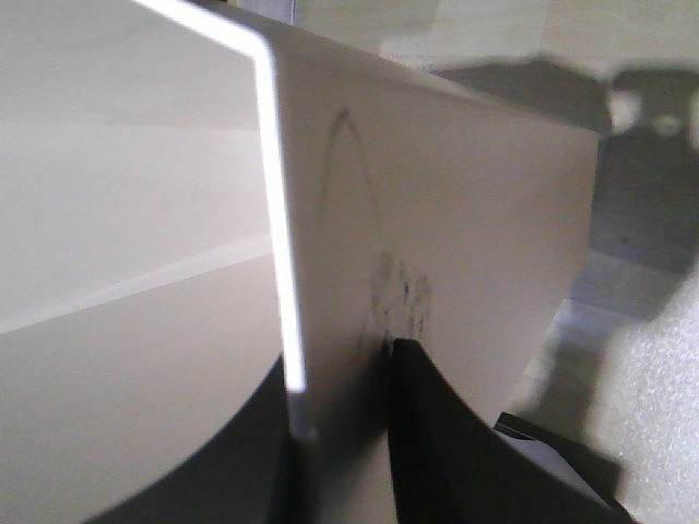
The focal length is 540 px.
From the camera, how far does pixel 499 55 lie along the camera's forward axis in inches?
29.74

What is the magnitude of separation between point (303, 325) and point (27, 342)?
12.77 inches

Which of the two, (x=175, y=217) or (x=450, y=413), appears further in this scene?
(x=175, y=217)

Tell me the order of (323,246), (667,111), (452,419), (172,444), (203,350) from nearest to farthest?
(452,419) < (323,246) < (172,444) < (203,350) < (667,111)

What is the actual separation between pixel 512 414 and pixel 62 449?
0.623 metres

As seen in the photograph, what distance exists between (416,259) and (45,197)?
0.319m

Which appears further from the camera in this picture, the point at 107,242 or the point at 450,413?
the point at 107,242

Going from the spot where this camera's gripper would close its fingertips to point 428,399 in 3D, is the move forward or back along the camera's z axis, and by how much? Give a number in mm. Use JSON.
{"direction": "back", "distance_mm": 32}

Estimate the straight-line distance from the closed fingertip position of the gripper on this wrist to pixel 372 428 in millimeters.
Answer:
16

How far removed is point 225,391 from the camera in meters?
0.336

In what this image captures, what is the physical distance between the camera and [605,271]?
0.679 m

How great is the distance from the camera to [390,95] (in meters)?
0.116

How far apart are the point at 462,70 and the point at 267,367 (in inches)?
23.55

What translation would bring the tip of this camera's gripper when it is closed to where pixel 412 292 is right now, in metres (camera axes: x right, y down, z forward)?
(0.014, -0.019, 0.008)

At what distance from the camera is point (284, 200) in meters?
0.096

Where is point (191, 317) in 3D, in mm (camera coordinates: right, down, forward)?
(-121, 54, 408)

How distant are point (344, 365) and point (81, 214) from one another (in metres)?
0.337

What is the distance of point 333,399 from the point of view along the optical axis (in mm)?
93

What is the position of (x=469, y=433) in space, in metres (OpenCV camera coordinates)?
(0.017, 0.028, 0.081)

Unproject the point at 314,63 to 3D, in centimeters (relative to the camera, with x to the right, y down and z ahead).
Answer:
(-0.7, -3.5, 10.6)

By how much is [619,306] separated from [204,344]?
519 millimetres

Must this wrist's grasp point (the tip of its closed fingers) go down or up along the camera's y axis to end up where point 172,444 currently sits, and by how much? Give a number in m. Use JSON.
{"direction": "down", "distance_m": 0.076}

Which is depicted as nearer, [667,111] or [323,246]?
[323,246]

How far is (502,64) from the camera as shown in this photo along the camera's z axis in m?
0.748

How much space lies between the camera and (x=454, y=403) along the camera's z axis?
0.300ft

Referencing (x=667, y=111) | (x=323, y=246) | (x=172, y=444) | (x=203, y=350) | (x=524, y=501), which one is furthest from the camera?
(x=667, y=111)

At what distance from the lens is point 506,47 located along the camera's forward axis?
2.431 ft
